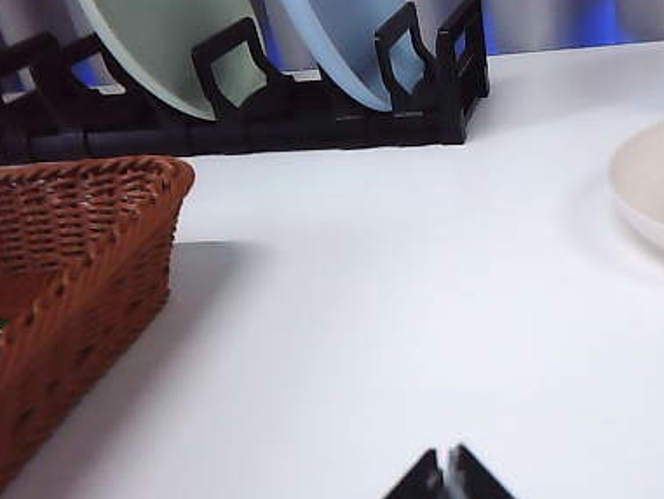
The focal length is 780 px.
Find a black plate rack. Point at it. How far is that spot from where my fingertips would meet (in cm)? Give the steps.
Where the fingertips would meet: at (447, 468), depth ≈ 13.4 cm
Black plate rack: at (56, 119), depth ≈ 63.6 cm
Forward = object depth - fingertip depth = 63.6 - 13.4 = 50.2 cm
Right of the fingertips ≈ -31.5 cm
Down from the fingertips ≈ -18.5 cm
Distance = √(forward² + right² + down²) = √(50.2² + (-31.5)² + (-18.5)²) = 62.1 cm
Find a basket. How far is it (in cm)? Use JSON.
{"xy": [56, 248], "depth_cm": 43.0}
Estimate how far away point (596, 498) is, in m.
0.265
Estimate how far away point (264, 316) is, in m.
0.397
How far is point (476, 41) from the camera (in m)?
0.620
